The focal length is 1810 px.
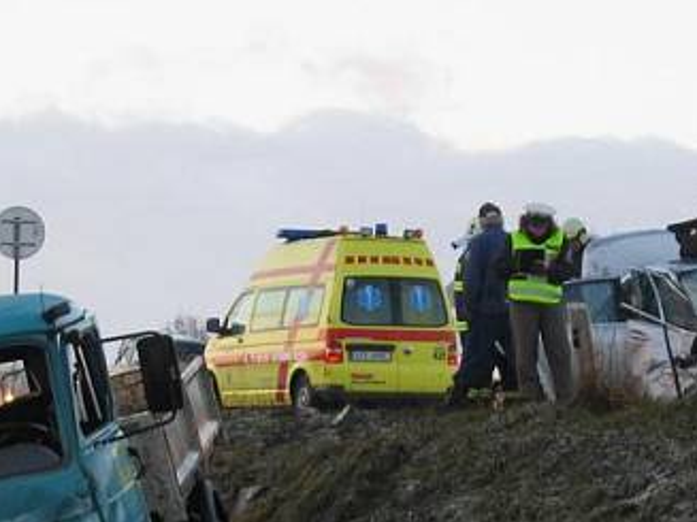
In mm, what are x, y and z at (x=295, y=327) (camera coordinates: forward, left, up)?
(20372, 603, -748)

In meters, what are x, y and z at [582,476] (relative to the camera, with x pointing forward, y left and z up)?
(10.46, -1.35, -1.25)

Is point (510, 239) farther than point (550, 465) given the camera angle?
Yes

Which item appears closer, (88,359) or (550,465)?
(88,359)

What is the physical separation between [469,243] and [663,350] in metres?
2.44

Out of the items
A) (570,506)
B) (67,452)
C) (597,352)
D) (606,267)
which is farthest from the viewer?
(606,267)

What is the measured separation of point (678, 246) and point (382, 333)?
3.94m

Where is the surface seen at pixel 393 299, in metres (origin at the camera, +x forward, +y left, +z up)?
(20.20, -0.50, -0.43)

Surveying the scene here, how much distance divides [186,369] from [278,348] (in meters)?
8.25

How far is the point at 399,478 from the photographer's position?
12846 mm

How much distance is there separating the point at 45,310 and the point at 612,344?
7.62 meters

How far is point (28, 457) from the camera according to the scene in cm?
829

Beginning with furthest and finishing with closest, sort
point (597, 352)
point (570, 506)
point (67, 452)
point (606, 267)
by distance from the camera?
point (606, 267) > point (597, 352) > point (570, 506) > point (67, 452)

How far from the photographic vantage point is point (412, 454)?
13334 mm

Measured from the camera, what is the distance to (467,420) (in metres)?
13.8

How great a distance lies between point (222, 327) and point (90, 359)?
11.9m

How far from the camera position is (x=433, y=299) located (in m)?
20.6

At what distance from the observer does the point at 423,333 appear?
2025cm

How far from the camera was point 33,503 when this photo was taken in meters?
7.96

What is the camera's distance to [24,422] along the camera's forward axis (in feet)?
27.7

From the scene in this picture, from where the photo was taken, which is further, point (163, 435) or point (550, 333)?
point (550, 333)

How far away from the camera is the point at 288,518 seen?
43.7ft

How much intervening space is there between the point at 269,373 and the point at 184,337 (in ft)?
21.1
